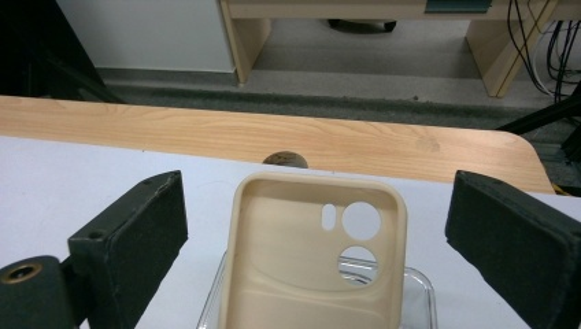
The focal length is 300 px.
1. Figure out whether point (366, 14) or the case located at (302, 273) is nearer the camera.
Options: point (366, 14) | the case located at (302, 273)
the case located at (302, 273)
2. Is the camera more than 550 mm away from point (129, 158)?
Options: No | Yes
No
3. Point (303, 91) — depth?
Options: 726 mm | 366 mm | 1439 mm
1439 mm
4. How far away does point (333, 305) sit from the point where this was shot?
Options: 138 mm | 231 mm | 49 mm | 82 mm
138 mm
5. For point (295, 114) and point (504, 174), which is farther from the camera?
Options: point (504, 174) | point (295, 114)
point (295, 114)
